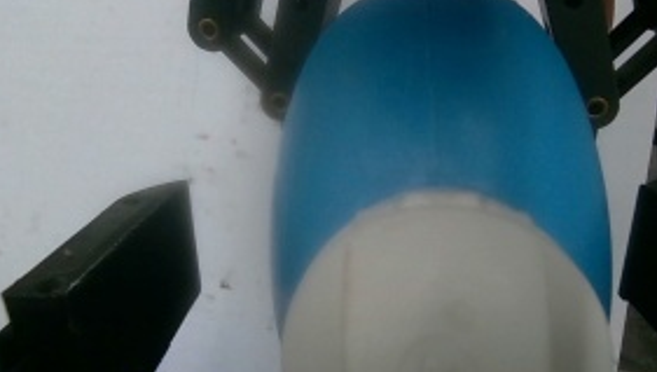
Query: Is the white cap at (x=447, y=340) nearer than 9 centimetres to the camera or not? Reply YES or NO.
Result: YES
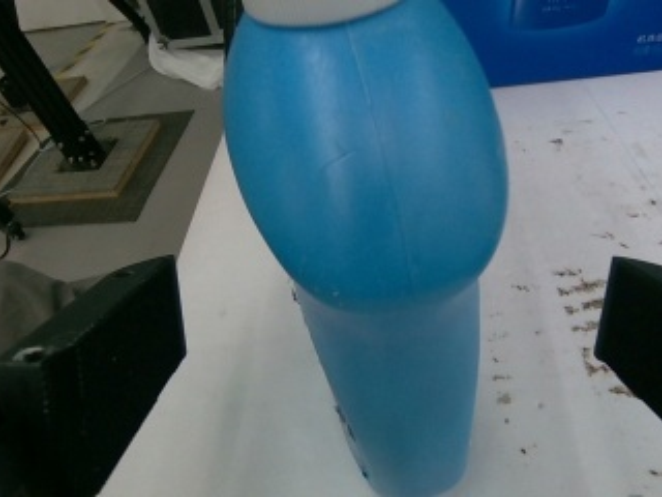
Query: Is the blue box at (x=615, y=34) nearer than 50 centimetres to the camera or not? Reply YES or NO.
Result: YES
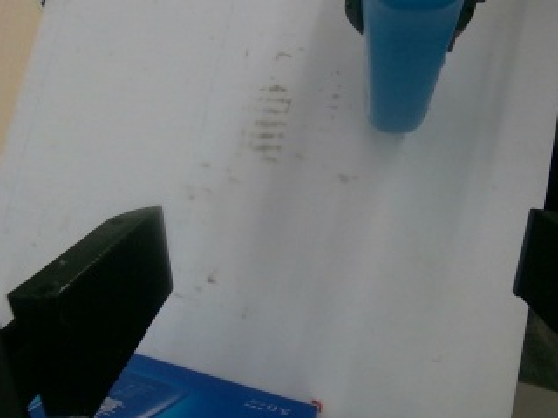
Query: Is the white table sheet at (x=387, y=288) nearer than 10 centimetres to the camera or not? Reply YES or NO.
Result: NO
